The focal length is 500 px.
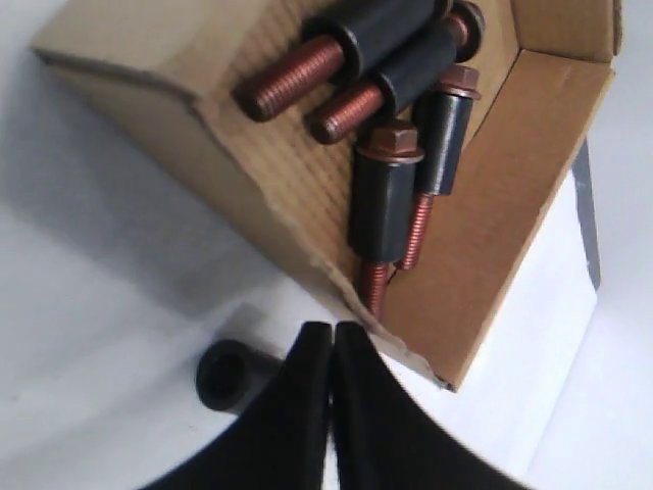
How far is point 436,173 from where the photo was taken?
0.549ft

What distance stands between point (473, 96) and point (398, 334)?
8.8 centimetres

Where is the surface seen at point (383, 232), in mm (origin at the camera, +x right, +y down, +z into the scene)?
(17, 3, 154)

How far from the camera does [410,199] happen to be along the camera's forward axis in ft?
0.52

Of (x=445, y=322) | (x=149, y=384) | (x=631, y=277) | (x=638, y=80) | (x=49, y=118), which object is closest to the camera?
(x=49, y=118)

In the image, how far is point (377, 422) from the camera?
0.07 meters

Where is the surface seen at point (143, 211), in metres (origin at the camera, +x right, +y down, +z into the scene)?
(-0.040, -0.003, 0.111)

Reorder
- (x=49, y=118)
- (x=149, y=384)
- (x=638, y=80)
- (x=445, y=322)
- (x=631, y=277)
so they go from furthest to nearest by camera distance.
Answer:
(x=638, y=80) > (x=631, y=277) > (x=445, y=322) > (x=149, y=384) > (x=49, y=118)

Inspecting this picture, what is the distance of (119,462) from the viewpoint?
0.13 meters

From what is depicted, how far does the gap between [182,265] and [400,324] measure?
0.309 ft

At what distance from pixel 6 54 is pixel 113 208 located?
0.03m

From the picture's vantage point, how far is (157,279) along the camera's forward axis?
11.9cm

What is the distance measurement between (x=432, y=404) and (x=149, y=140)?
9.56 inches

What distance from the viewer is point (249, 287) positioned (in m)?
0.14

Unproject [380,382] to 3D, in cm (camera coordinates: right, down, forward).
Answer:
(0.9, 2.8, 8.7)

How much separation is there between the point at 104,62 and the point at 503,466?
534 mm

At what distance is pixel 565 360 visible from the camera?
58.5cm

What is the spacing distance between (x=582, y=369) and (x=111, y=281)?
66.0cm

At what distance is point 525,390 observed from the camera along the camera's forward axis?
466 mm

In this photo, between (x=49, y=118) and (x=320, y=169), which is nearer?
(x=49, y=118)

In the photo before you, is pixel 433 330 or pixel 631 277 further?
pixel 631 277

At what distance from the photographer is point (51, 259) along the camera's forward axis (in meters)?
0.10

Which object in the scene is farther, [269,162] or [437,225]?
[437,225]
